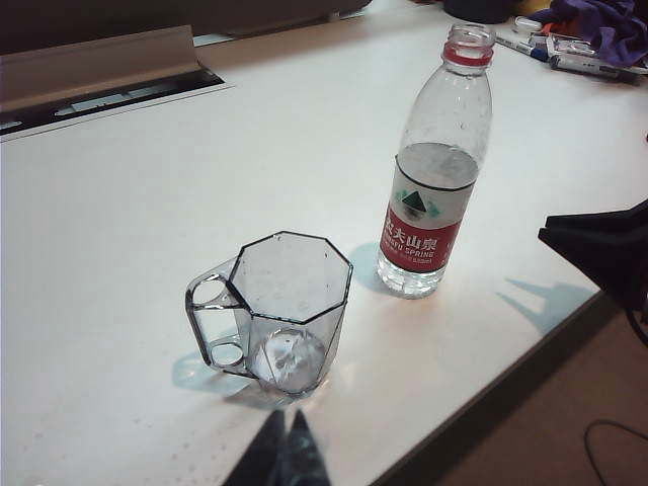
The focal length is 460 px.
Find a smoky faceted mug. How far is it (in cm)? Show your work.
Position in the image: (287, 282)
Opposite edges: (249, 377), (279, 232)
Size in the image = sqrt((279 - 249)**2 + (377 - 232)**2) = 148 px
Real size ~ 10.9 cm
Distance from the camera = focal length * real size / size in the image = 460 * 10.9 / 148 = 33.9 cm
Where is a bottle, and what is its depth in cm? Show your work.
Position in the image: (443, 142)
Opposite edges: (400, 148), (478, 171)
Size in the image = sqrt((478 - 400)**2 + (171 - 148)**2) = 81 px
Real size ~ 6.0 cm
Distance from the camera = focal length * real size / size in the image = 460 * 6.0 / 81 = 34.1 cm
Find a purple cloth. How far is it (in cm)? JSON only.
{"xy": [609, 22], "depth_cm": 80.5}
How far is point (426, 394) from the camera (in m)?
0.354
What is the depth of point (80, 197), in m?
0.482
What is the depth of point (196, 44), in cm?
78.9
